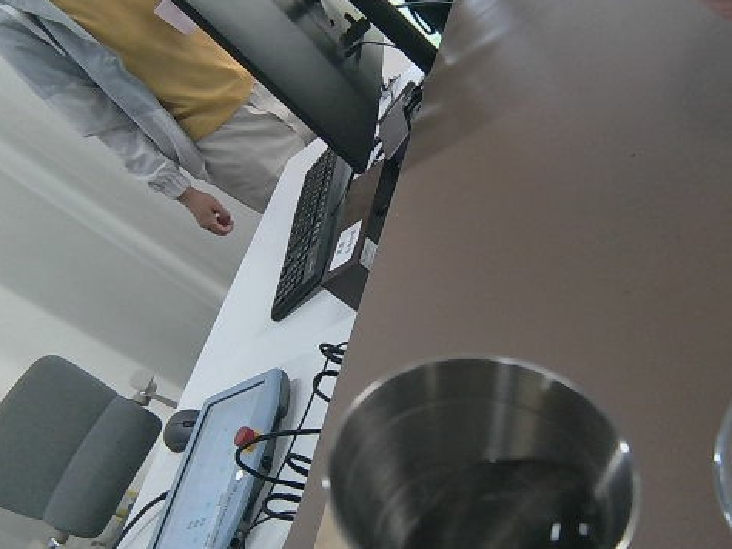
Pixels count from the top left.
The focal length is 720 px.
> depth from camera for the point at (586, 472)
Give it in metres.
0.170 metres.
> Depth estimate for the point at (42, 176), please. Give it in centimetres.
234.0 centimetres.
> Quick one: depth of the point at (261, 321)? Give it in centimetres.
129.3 centimetres.
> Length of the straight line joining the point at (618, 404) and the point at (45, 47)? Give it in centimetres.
151.1 centimetres.
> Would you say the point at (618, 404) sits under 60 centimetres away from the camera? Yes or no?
Yes.
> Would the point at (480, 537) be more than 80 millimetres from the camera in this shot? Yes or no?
Yes.
